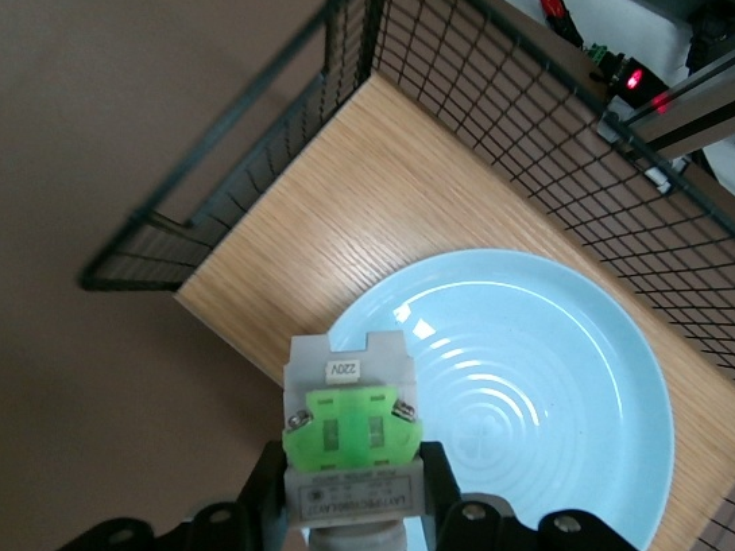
Could you tell me how far apart the spot at (459, 473) and the pale blue plate at (534, 403) really are (mm)? Format: JSON
Answer:
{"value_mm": 51}
What's the range from the camera to the spot at (35, 403) (mm)? Format: JSON
Answer:
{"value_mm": 399}
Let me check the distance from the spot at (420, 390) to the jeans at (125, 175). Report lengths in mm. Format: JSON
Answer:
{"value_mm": null}
Would you say the spot at (449, 227) is behind the spot at (251, 460), depth-wise, from the camera's view? Format: JSON
Answer:
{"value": false}
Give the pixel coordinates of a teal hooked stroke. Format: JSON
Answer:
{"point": null}
